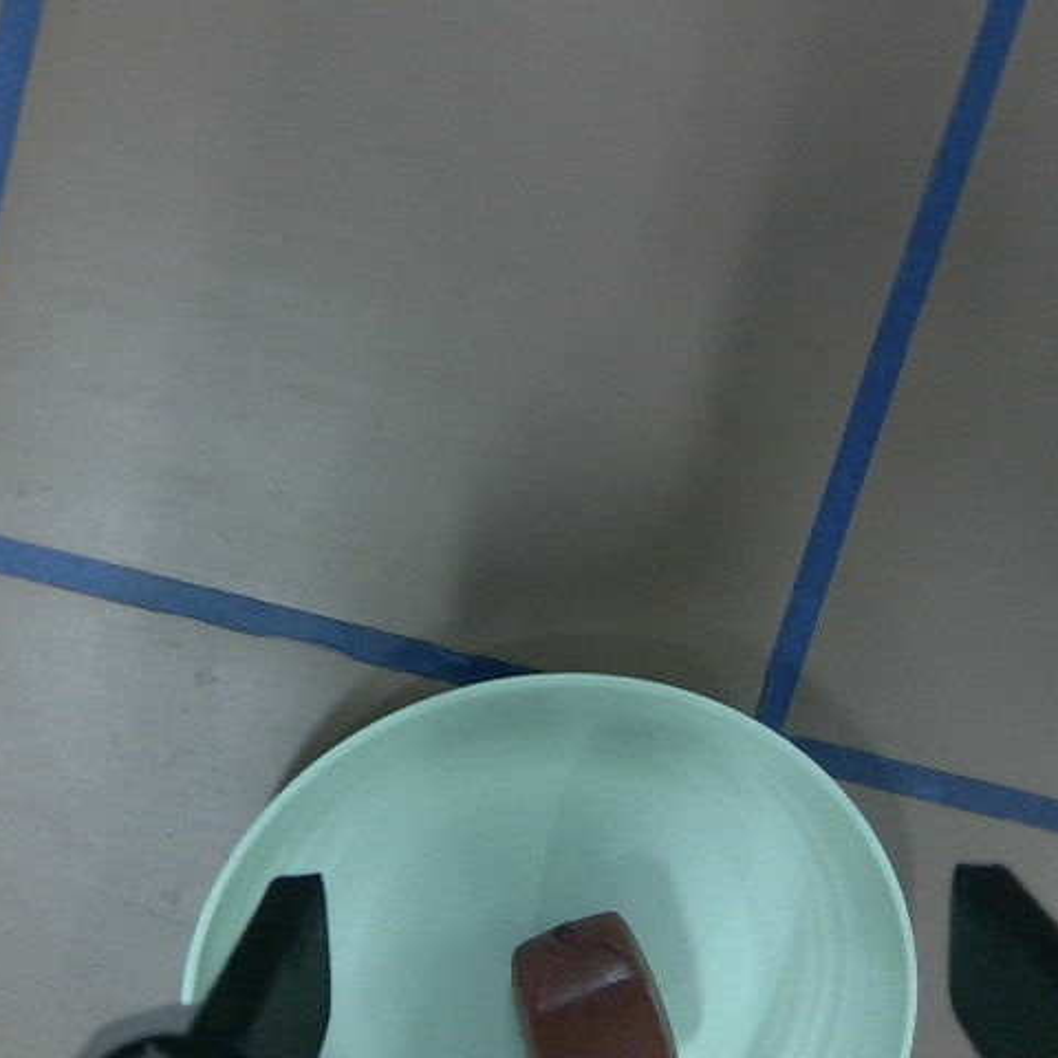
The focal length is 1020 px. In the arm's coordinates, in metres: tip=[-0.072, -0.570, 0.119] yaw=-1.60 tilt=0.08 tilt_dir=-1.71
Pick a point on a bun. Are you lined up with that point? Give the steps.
Bun: at (591, 999)
Where the gripper would land: (570, 705)
Gap right in the image ≈ 0.003 m
Gap up in the image ≈ -0.069 m
Image right, in the arm's axes = (cos(yaw), sin(yaw)) = (cos(-1.60), sin(-1.60)) = (-0.029, -1.000)
Image up, in the arm's axes = (-sin(yaw), cos(yaw)) = (1.000, -0.029)
Move = gap right × image right + gap up × image up = 0.003 × (-0.029, -1.000) + (-0.069) × (1.000, -0.029) = (-0.069, -0.001) m
New position = tip + move = (-0.072, -0.570) + (-0.069, -0.001) = (-0.141, -0.571) m
Distance to move = √((-0.069)² + (-0.001)²) = 0.069 m
Lined up (within 0.02 m)? 0.069 ≥ 0.02, so no
